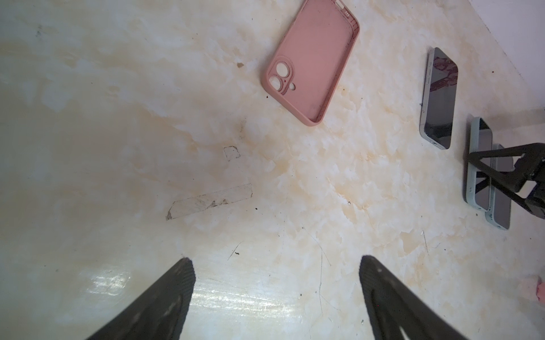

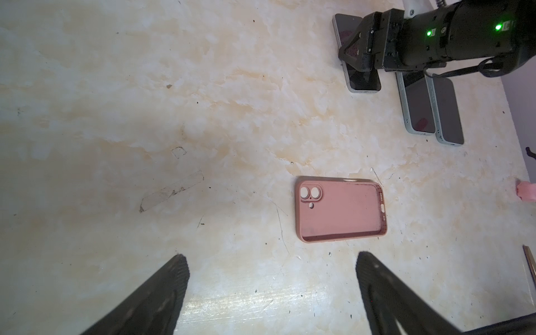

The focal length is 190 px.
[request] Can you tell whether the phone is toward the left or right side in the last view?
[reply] Right.
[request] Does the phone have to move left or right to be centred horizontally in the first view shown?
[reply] Left.
